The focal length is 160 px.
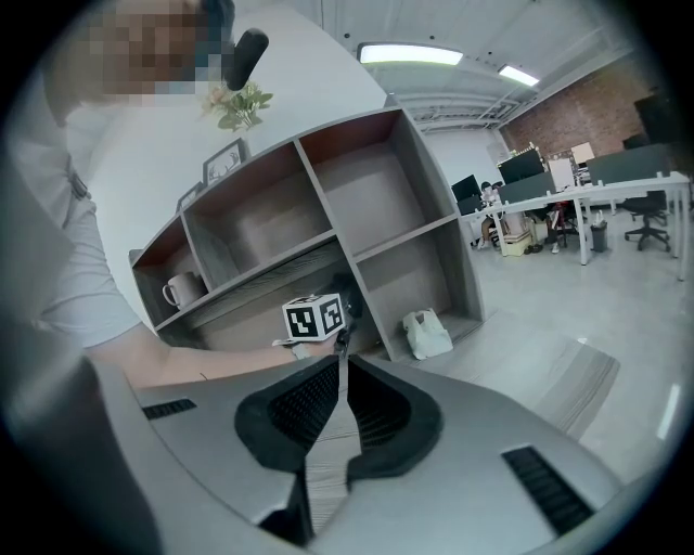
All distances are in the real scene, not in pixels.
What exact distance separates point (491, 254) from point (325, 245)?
10.953ft

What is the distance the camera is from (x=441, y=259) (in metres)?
0.435

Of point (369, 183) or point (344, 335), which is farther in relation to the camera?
point (369, 183)

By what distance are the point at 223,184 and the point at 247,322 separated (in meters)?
0.384

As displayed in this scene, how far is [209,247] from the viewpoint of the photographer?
13.30 inches

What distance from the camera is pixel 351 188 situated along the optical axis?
41.0cm

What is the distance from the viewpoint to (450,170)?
262.2 cm

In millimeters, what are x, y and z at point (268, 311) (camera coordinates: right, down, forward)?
(-229, 107, 446)

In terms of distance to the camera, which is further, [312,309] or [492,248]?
[492,248]

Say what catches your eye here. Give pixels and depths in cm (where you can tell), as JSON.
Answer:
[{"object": "mug", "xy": [181, 291]}, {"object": "shelf", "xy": [367, 182], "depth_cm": 40.9}]

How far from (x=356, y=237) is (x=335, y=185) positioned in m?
0.153

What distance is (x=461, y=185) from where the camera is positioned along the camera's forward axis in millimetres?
2395

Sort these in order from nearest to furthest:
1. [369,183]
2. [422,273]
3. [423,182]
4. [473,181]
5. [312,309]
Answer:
[312,309]
[423,182]
[369,183]
[422,273]
[473,181]

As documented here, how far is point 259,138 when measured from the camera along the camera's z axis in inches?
11.85

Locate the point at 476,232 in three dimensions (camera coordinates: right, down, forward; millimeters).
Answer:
(2838, -932, 2960)

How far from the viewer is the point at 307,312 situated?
0.248 metres

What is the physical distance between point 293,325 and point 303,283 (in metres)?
0.193

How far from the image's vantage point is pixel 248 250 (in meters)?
0.420
